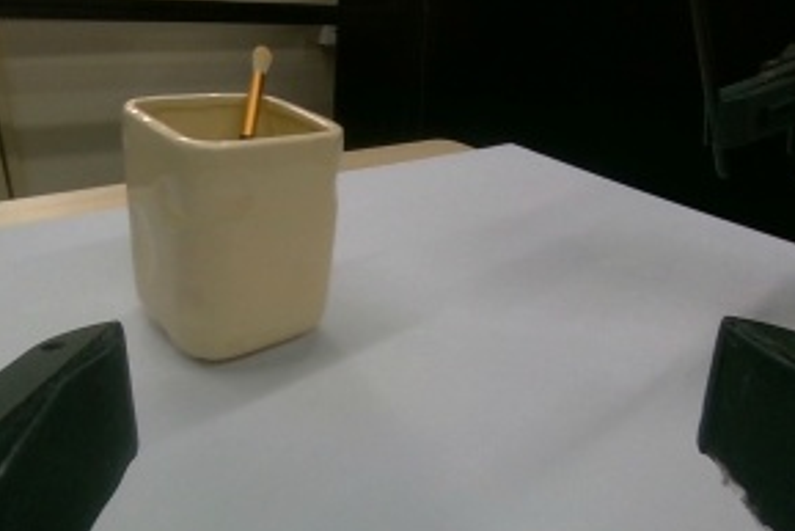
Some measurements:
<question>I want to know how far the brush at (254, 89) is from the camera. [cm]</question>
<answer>~30 centimetres</answer>
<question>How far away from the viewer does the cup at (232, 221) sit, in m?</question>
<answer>~0.25 metres</answer>
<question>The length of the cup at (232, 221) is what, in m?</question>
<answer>~0.14 metres</answer>
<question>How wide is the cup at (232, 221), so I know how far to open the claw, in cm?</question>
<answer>~10 centimetres</answer>
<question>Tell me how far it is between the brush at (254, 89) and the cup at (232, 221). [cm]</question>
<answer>~10 centimetres</answer>
